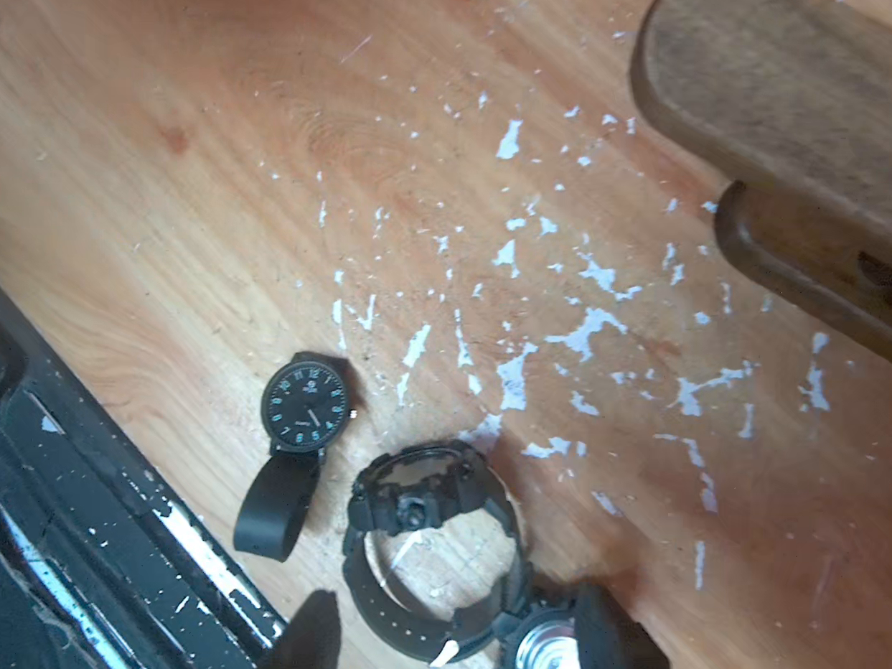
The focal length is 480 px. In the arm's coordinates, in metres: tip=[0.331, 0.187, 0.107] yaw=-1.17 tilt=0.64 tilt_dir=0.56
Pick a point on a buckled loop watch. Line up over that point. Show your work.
Buckled loop watch: at (435, 508)
Where the gripper would land: (491, 523)
Gap right in the picture ≈ -0.018 m
Gap up in the picture ≈ 0.008 m
Picture right, in the arm's axes = (cos(yaw), sin(yaw)) = (cos(-1.17), sin(-1.17)) = (0.390, -0.921)
Picture up, in the arm's axes = (-sin(yaw), cos(yaw)) = (0.921, 0.390)
Move = gap right × picture right + gap up × picture up = -0.018 × (0.390, -0.921) + 0.008 × (0.921, 0.390) = (0.000, 0.020) m
Target = tip + move = (0.331, 0.187) + (0.000, 0.020) = (0.331, 0.207) m
Distance to move = √(0.000² + 0.020²) = 0.02000 m
Lined up already (within 0.02 m)? 0.02000 ≥ 0.02, so no
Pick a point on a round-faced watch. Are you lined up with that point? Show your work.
Round-faced watch: at (304, 398)
Where the gripper would land: (491, 523)
Gap right in the picture ≈ -0.072 m
Gap up in the picture ≈ 0.043 m
Picture right, in the arm's axes = (cos(yaw), sin(yaw)) = (cos(-1.17), sin(-1.17)) = (0.390, -0.921)
Picture up, in the arm's axes = (-sin(yaw), cos(yaw)) = (0.921, 0.390)
Move = gap right × picture right + gap up × picture up = -0.072 × (0.390, -0.921) + 0.043 × (0.921, 0.390) = (0.012, 0.083) m
Target = tip + move = (0.331, 0.187) + (0.012, 0.083) = (0.343, 0.270) m
Distance to move = √(0.012² + 0.083²) = 0.084 m
Lined up (within 0.02 m)? 0.084 ≥ 0.02, so no
